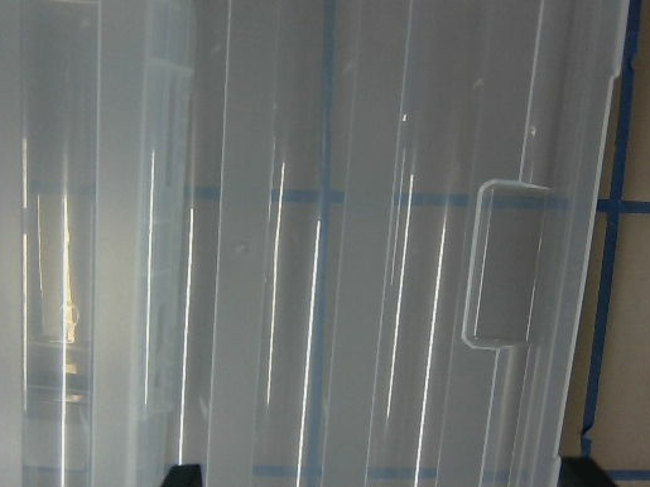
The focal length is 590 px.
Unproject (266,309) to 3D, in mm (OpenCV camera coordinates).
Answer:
(-48, 55, 485)

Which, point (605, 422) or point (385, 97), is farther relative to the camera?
point (605, 422)

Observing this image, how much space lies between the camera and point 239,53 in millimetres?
457

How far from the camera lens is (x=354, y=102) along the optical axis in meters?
0.463

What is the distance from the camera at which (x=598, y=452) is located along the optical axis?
20.04 inches

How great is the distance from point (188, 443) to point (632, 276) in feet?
1.319

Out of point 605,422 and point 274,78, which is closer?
point 274,78

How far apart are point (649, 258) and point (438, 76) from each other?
0.232 m

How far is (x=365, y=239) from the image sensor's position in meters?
0.478

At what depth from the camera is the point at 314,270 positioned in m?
0.481

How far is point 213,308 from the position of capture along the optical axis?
0.484 meters

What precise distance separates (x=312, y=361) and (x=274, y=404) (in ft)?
0.164

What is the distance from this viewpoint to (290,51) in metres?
0.457

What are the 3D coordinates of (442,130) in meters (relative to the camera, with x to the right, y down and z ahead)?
(0.093, -0.090, 0.467)

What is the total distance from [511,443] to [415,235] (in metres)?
0.204

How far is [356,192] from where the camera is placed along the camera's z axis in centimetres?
47.3

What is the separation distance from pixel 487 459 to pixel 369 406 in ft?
0.383

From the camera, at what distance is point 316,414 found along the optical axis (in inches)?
19.65

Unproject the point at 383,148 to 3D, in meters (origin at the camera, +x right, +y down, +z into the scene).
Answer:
(0.046, -0.076, 0.469)

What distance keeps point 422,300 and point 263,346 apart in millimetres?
138
